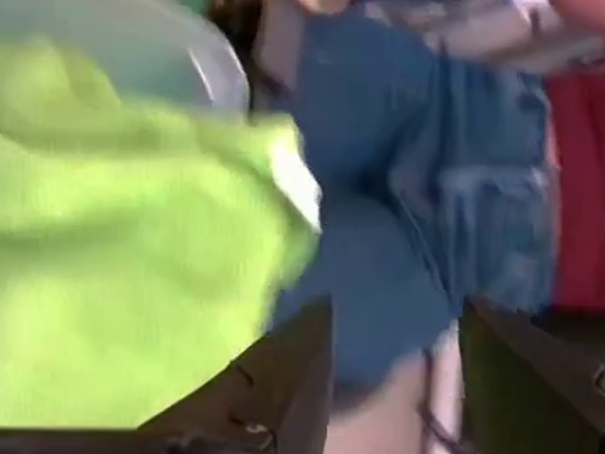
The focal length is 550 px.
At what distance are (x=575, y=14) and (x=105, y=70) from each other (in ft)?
1.789

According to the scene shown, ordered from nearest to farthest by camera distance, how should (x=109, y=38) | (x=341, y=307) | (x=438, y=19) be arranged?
(x=109, y=38) < (x=341, y=307) < (x=438, y=19)

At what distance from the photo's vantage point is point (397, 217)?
56.8cm

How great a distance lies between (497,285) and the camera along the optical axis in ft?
1.851

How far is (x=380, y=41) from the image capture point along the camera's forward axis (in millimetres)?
578

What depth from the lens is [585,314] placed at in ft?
1.878

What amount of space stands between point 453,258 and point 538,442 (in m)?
0.512

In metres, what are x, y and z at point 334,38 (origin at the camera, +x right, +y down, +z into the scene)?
(0.033, -0.192, 0.554)

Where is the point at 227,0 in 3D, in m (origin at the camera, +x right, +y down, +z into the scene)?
(-0.043, -0.130, 0.316)

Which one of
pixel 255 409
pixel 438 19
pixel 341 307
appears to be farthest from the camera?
pixel 438 19

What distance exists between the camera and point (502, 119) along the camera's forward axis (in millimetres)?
561

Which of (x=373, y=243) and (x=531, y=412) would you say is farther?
(x=373, y=243)

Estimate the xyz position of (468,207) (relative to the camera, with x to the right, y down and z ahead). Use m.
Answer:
(0.171, -0.020, 0.554)

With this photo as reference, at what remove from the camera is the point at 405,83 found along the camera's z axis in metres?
0.576

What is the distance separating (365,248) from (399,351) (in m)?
0.121

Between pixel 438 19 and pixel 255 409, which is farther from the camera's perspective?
pixel 438 19

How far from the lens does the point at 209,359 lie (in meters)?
0.194

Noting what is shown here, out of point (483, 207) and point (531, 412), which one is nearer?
point (531, 412)

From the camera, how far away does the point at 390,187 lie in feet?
1.901

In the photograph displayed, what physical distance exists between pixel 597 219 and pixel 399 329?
0.226m

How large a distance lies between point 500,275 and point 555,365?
0.520 meters

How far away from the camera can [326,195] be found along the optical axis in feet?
1.783

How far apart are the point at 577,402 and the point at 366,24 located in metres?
0.572
